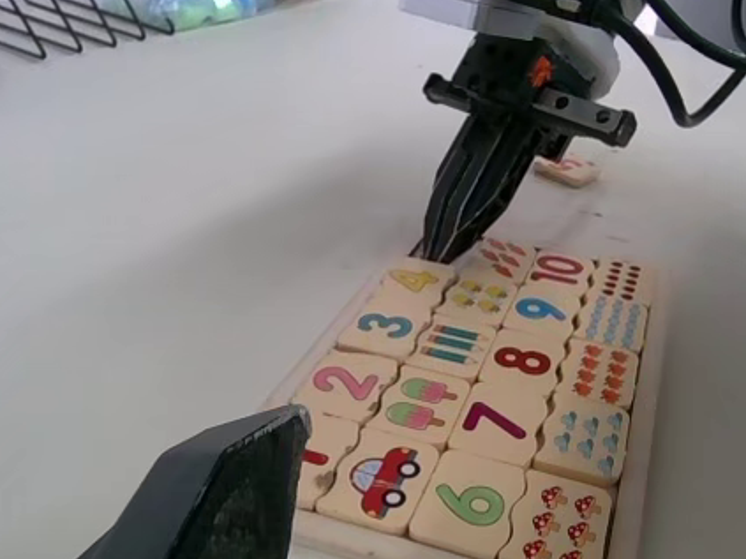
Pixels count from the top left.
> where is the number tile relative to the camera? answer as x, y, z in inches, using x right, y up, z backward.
-0.1, -1.7, -8.2
